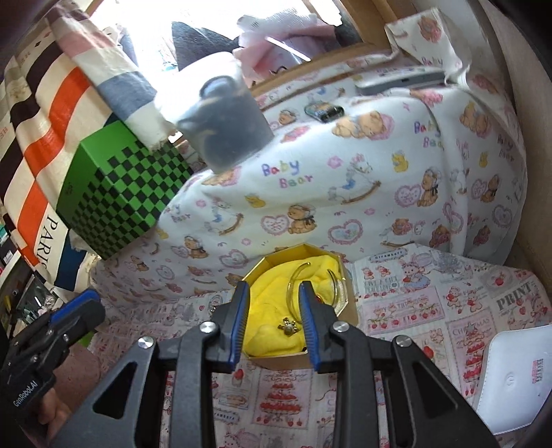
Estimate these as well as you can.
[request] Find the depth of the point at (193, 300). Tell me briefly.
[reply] The camera is separated from the point at (193, 300) by 0.305 metres.
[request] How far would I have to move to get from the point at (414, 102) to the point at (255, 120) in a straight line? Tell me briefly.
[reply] From the point at (414, 102) to the point at (255, 120) it is 0.139 metres.
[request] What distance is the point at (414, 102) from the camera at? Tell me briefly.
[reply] Relative to the camera, the point at (414, 102) sits at a depth of 0.112 metres.
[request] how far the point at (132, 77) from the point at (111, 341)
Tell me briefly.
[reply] The point at (132, 77) and the point at (111, 341) sit about 0.541 metres from each other.
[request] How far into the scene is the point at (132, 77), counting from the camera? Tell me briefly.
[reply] Looking through the camera, the point at (132, 77) is about 0.160 metres away.
